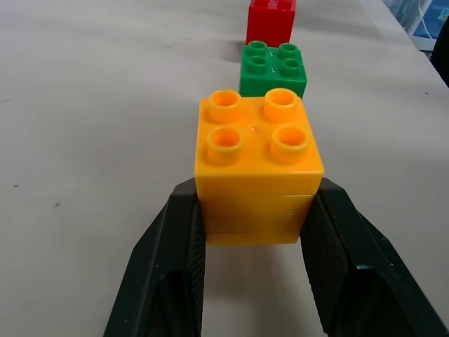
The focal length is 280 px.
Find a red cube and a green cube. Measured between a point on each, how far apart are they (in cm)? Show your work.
Red cube: pixel (270, 17), depth: about 18.4 cm
Green cube: pixel (269, 68), depth: about 13.7 cm
Difference in the image plane: about 5.3 cm
Depth difference = 18.4 - 13.7 = 4.7 cm
Straight-line distance = sqrt(difference in the image plane^2 + depth difference^2) = sqrt(5.3^2 + 4.7^2) = 7.1 cm
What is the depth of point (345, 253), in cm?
6.0
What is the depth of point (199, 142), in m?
0.078
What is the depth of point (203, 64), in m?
0.206
